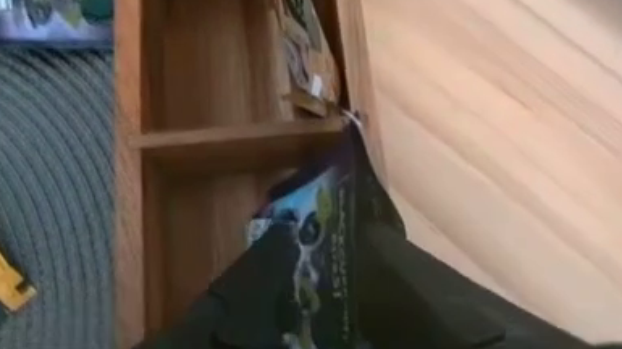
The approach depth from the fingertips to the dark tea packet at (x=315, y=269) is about 0.5 in.
